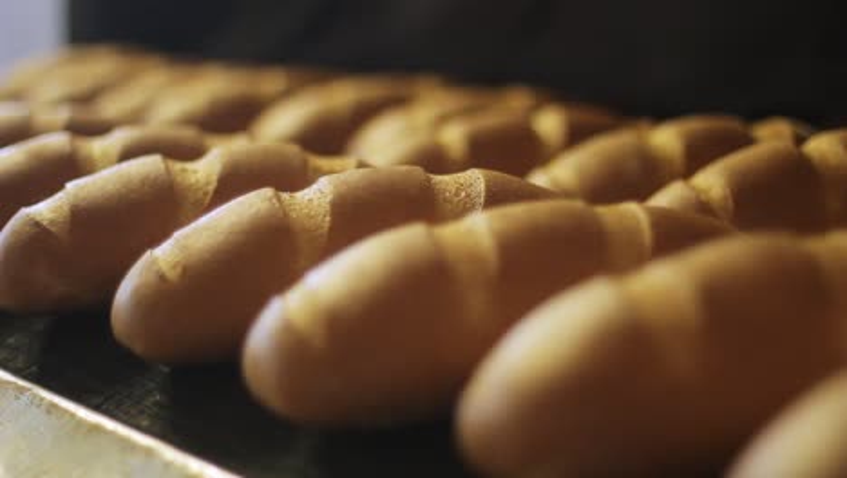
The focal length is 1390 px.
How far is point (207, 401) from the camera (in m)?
0.595
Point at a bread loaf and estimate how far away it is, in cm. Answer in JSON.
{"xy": [437, 303], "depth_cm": 52.9}
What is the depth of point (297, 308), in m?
0.529
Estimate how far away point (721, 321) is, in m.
0.485
